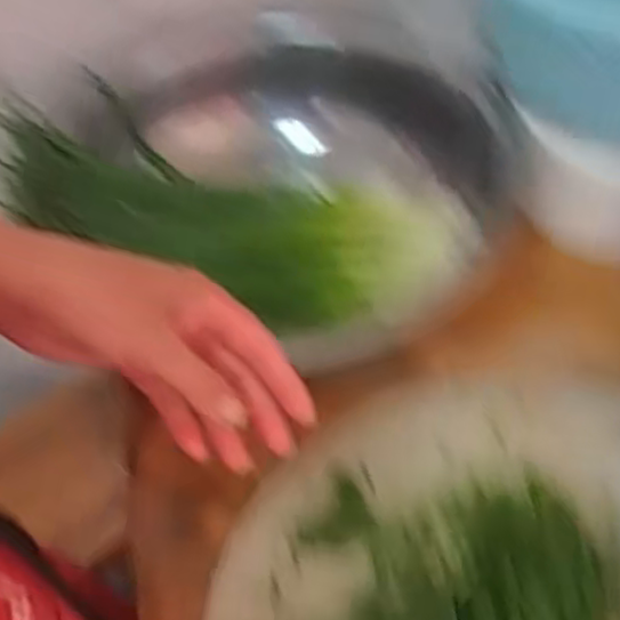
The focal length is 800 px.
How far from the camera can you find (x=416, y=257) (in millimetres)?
700

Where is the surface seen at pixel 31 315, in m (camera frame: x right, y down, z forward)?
(-0.116, 0.004, 0.345)

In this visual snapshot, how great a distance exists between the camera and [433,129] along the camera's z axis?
77.8cm

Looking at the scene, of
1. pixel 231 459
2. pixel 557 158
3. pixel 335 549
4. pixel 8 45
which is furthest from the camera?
pixel 8 45

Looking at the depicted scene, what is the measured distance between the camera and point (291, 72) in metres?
0.828

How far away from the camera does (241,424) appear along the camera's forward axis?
0.393 m

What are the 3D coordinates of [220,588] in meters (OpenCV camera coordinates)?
(-0.061, 0.190, 0.528)

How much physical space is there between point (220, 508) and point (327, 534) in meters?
0.085

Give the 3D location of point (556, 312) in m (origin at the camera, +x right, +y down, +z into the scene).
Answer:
(0.221, 0.004, 0.723)

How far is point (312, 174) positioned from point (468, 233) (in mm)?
176

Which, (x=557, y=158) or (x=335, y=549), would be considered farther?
(x=557, y=158)

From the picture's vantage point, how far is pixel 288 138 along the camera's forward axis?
2.692 ft

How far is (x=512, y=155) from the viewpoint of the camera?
0.749 meters

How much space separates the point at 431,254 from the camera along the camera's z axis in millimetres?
704

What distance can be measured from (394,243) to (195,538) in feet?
0.994

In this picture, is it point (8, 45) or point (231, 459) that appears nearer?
point (231, 459)

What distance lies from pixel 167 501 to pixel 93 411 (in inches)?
16.15

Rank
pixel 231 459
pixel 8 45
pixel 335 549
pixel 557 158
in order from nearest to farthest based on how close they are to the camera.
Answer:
1. pixel 231 459
2. pixel 335 549
3. pixel 557 158
4. pixel 8 45

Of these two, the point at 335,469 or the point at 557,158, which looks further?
the point at 557,158

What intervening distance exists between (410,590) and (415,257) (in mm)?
298

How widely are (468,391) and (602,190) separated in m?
0.243

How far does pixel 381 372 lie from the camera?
62.5cm

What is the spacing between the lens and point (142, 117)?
31.09 inches
